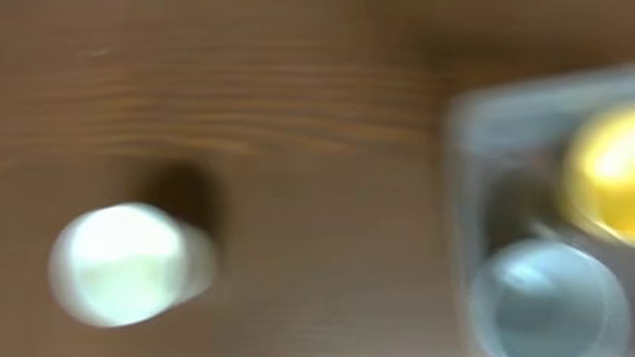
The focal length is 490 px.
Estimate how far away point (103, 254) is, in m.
0.321
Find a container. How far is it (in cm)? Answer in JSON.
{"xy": [475, 117], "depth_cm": 37.2}
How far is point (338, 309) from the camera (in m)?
0.376
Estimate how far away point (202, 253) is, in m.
0.372
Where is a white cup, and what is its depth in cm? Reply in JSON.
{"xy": [124, 263], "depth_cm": 32.8}
